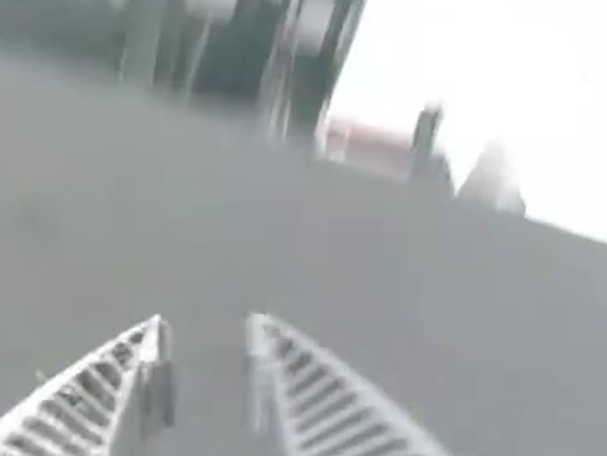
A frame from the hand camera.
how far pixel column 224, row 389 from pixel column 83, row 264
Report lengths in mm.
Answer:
Around 91 millimeters
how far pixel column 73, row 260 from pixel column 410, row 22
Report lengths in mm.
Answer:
Around 1097 millimeters
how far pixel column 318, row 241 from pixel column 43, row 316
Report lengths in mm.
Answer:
Around 152 millimeters
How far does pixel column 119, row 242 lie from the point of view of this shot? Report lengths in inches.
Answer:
Around 14.3 inches
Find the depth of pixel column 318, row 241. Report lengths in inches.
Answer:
Around 16.0 inches
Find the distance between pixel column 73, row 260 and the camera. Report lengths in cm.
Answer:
Around 34.9 centimeters
